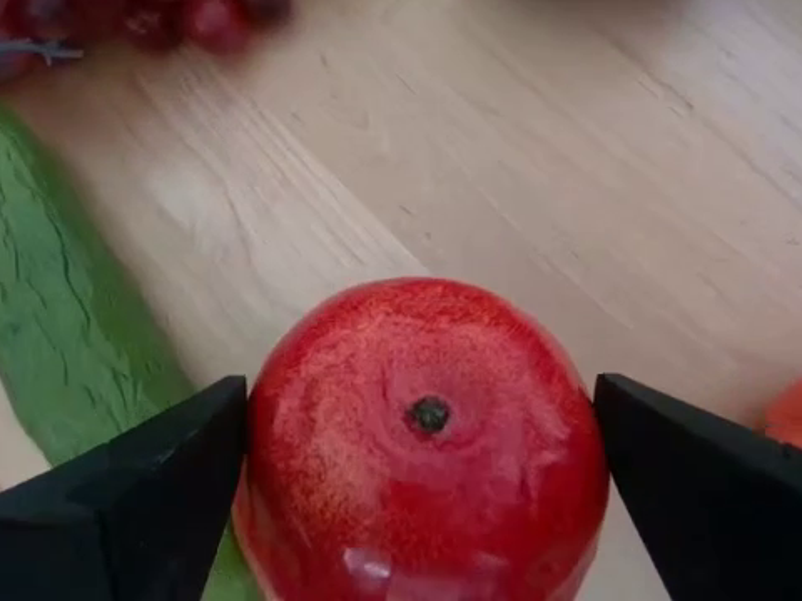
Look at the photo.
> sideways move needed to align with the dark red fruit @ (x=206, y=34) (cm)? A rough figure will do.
6 centimeters to the left.
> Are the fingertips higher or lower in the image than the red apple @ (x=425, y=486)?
Higher.
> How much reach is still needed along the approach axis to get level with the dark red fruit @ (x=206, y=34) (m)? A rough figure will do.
~0.08 meters.
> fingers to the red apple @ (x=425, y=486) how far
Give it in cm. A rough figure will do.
~3 centimeters.
